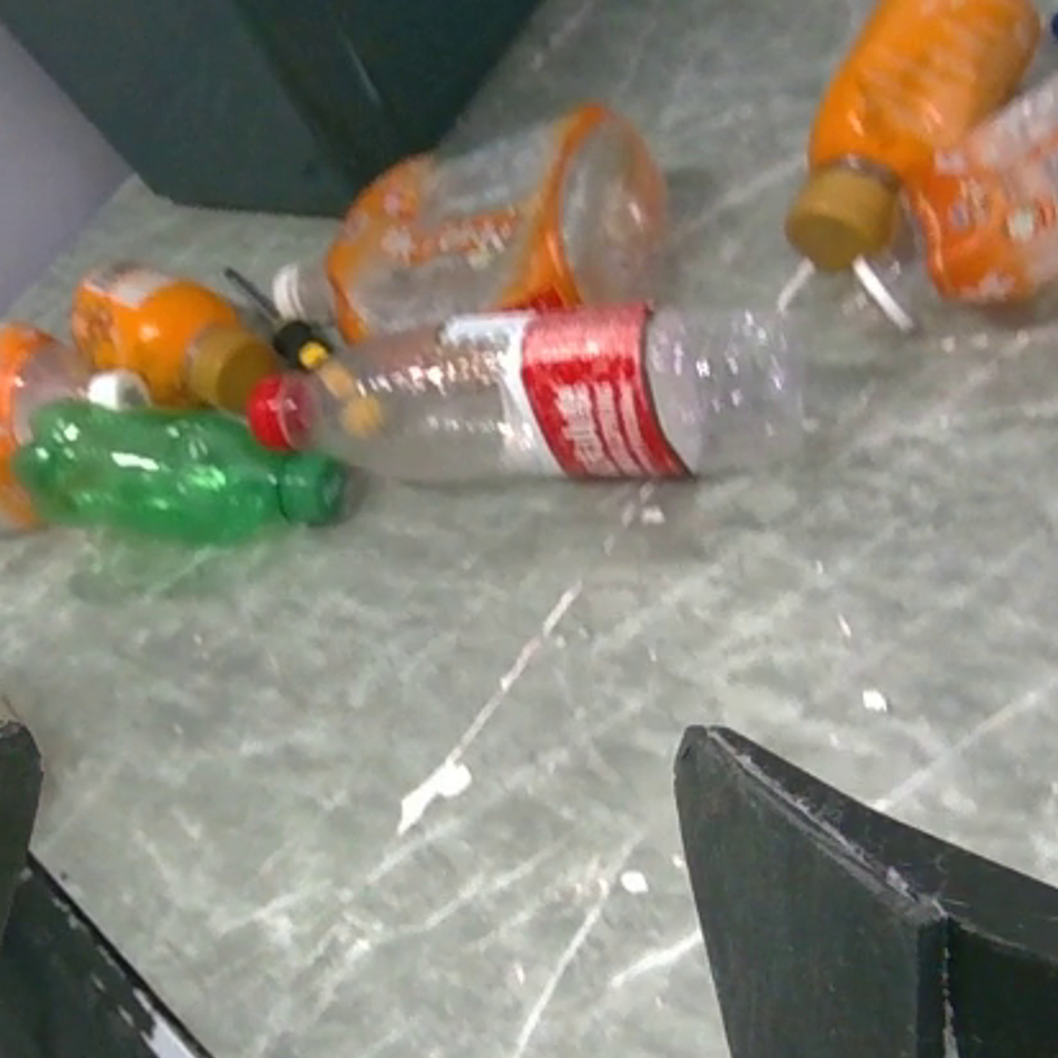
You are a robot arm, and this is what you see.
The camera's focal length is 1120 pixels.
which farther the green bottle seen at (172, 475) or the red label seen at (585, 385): The green bottle.
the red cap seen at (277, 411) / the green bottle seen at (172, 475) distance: 60 millimeters.
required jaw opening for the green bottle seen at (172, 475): 57 millimeters.
